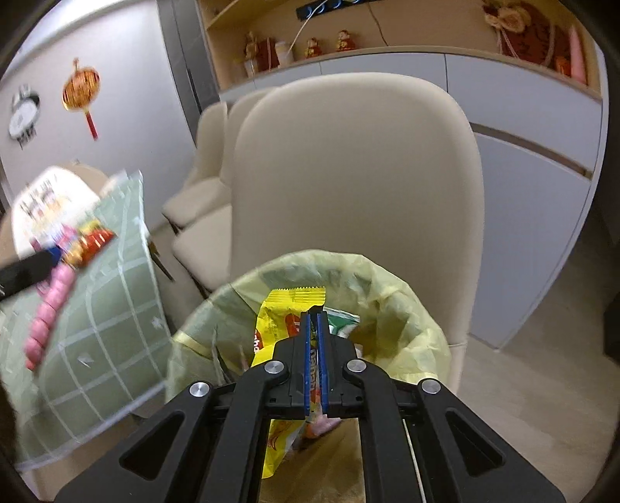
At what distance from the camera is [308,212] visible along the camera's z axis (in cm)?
35.5

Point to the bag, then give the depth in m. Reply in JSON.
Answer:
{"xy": [407, 294], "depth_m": 0.183}

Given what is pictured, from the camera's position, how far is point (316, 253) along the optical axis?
23.0cm

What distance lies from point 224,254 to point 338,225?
540 mm

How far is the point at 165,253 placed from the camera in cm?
158.2

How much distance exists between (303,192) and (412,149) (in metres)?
0.167

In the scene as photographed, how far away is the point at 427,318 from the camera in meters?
0.165

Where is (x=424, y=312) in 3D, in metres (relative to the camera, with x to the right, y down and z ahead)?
(0.090, 0.040, 0.170)

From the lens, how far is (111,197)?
0.468 m

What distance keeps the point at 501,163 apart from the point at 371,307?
540 mm

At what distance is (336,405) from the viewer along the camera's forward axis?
0.065 metres

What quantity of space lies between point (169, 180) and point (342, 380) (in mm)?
2324

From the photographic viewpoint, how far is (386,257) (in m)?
0.325

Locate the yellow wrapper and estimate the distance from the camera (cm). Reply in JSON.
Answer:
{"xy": [279, 313], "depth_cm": 14.8}

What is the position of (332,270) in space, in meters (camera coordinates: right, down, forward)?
(0.021, 0.009, 0.222)

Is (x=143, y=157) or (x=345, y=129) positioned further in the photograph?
(x=143, y=157)

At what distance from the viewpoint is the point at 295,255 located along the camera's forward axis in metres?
0.235

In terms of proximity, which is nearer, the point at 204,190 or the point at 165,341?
the point at 165,341
